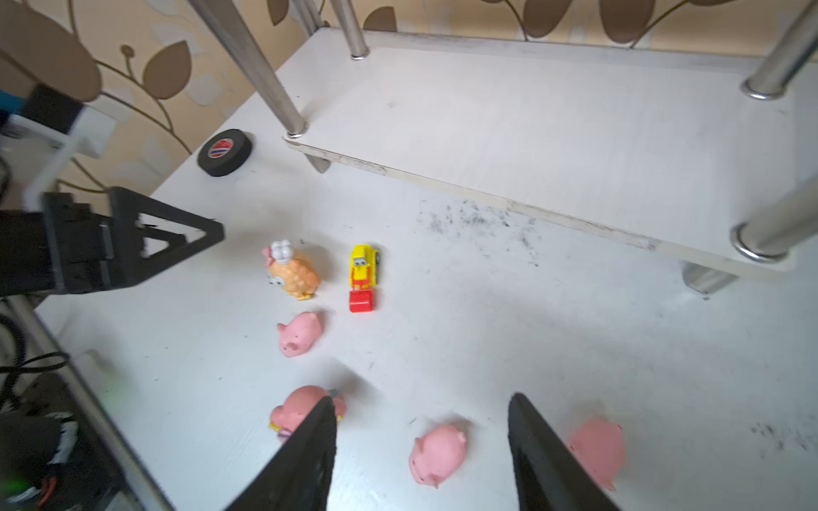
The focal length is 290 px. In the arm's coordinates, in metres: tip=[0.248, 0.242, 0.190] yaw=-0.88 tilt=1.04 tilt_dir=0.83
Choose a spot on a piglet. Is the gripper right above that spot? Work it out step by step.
Piglet: pixel (436, 454)
Going straight down, the gripper lands at: (461, 432)
Error right in the image ≈ -0.021 m
Error up in the image ≈ -0.014 m
Image right, in the arm's axes = (cos(yaw), sin(yaw)) = (cos(-0.88), sin(-0.88)) = (0.637, -0.771)
Image up, in the arm's axes = (-sin(yaw), cos(yaw)) = (0.771, 0.637)
Move = error right · image right + error up · image up = -0.021 · (0.637, -0.771) + (-0.014) · (0.771, 0.637) = (-0.024, 0.007) m
New position = tip + move = (0.248, 0.242) + (-0.024, 0.007) = (0.224, 0.249) m
Length of the move = √((-0.024)² + 0.007²) = 0.025 m
Lined up (within 0.02 m)? 0.025 ≥ 0.02, so no
